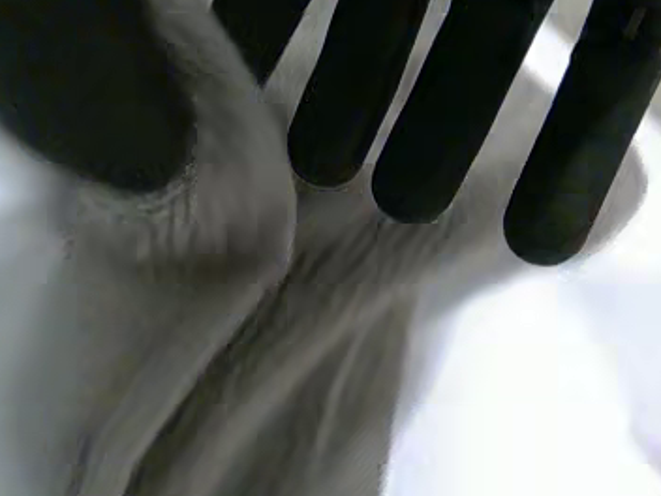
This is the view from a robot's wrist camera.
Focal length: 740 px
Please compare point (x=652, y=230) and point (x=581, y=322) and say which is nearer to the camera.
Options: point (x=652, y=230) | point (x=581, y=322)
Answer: point (x=581, y=322)
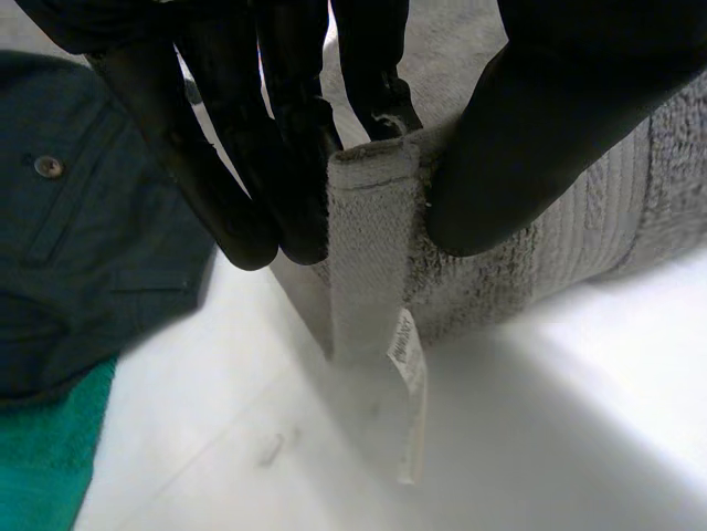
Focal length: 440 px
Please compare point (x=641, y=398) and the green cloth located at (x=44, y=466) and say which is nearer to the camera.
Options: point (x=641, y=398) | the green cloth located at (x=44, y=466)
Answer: point (x=641, y=398)
